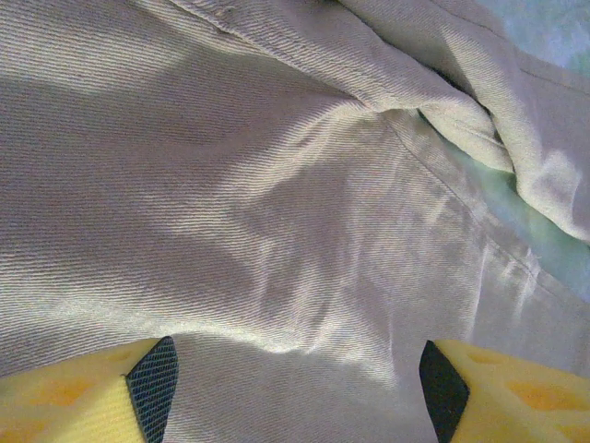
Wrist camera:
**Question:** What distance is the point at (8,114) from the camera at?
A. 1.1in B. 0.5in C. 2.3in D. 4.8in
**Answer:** D. 4.8in

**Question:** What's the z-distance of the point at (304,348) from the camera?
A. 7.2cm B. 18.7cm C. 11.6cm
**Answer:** B. 18.7cm

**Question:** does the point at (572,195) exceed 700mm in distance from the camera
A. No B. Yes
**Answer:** A. No

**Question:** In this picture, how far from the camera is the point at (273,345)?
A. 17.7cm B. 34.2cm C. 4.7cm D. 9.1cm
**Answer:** A. 17.7cm

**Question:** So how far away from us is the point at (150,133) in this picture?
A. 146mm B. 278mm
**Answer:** A. 146mm

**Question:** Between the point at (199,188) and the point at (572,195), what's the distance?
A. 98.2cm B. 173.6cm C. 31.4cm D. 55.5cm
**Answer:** C. 31.4cm

